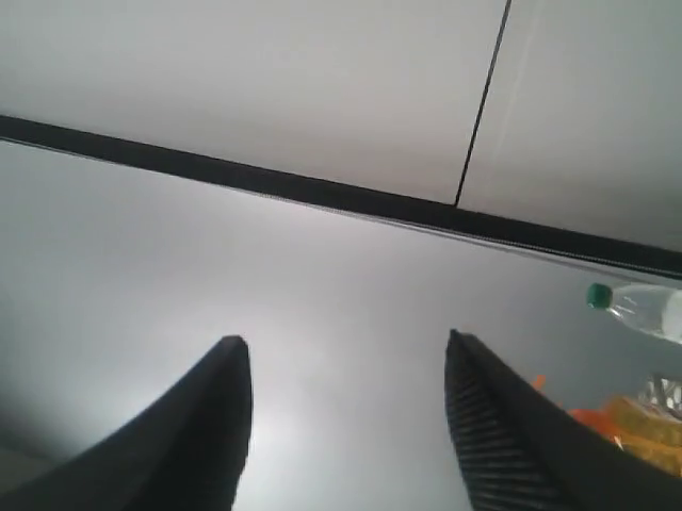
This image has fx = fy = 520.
Is it the case that the spot at [598, 50] lies farther from the camera than the spot at [203, 79]? Format: JSON Answer: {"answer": false}
What's the depth of the spot at [383, 87] in this frame? Measure in inches. Format: JSON Answer: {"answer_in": 18.7}
How far into the scene is the spot at [115, 244], counting from the camera? Measure in inches. Format: JSON Answer: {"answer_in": 21.2}
I'd like the distance from the camera to the spot at [380, 345]. Measure in inches. Format: JSON Answer: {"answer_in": 19.3}
Figure out the depth difference between the spot at [45, 85] and the closer spot at [443, 152]
Measure in inches. Format: JSON Answer: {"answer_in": 3.3}
Report the point-to-point distance between the spot at [380, 345] and the spot at [45, 85]. Measure in inches. Format: JSON Answer: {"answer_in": 17.4}
Report the point-to-point distance between the spot at [598, 50] and the spot at [443, 152]. Measure in inches. Format: JSON Answer: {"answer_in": 5.7}
